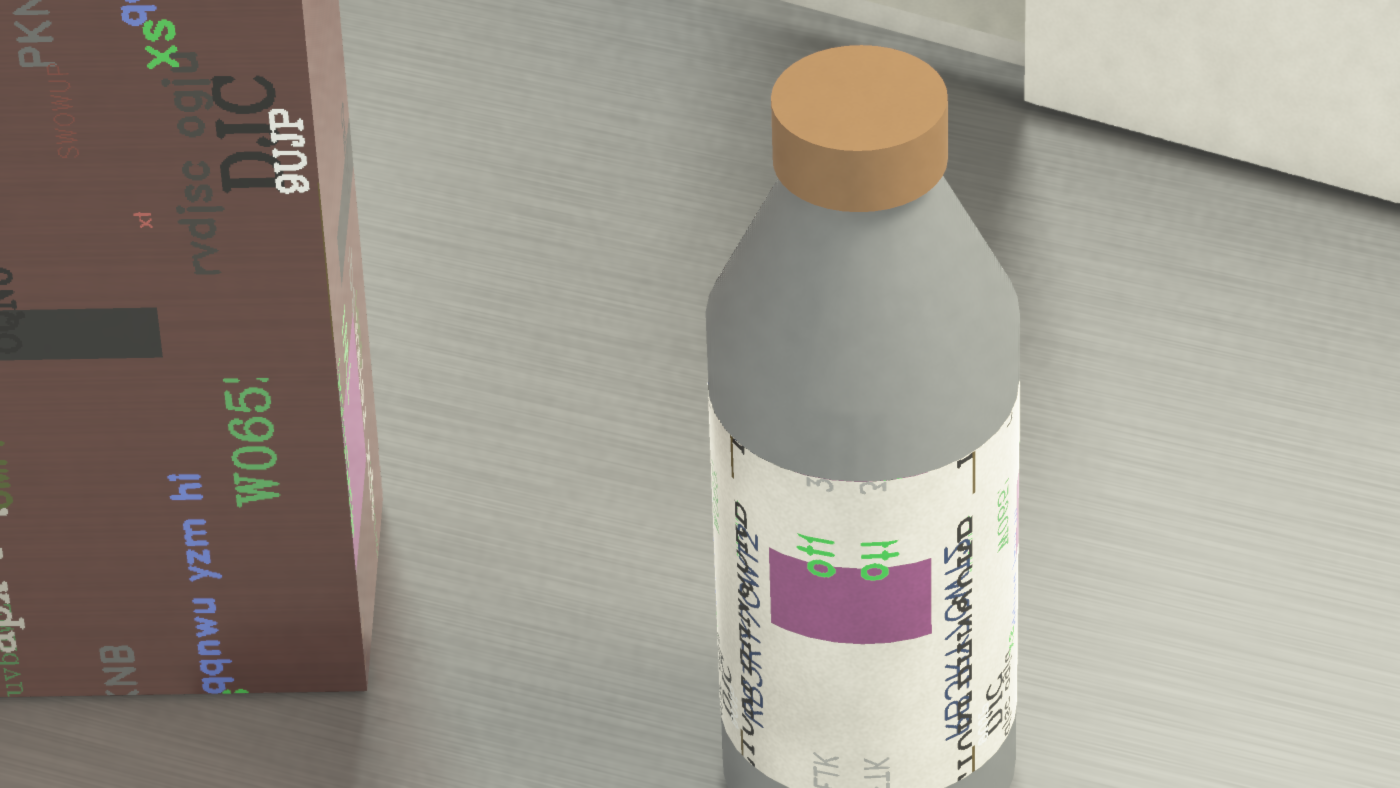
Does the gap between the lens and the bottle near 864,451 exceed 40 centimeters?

yes

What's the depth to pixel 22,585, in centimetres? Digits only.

102.7

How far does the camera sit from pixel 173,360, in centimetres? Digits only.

99.2

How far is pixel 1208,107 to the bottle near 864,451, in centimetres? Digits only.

23.8

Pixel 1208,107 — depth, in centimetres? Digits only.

115.6

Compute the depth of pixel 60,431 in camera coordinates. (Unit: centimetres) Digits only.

100.3

